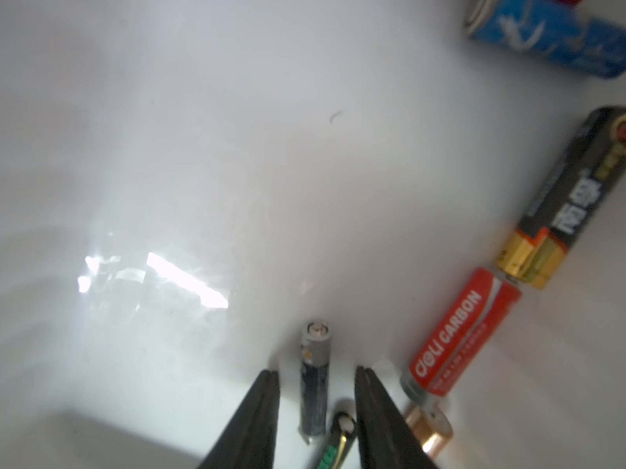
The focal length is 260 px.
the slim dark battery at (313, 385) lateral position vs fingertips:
left by 0.2 centimetres
